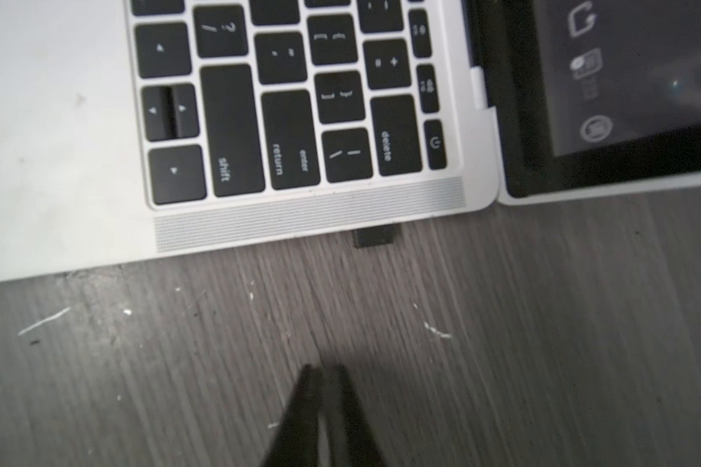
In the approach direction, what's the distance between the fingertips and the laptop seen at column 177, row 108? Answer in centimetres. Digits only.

3.1

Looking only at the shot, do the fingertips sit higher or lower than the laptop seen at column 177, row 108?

lower

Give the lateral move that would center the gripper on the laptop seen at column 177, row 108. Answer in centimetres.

4.9 to the left

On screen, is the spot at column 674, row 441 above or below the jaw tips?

below

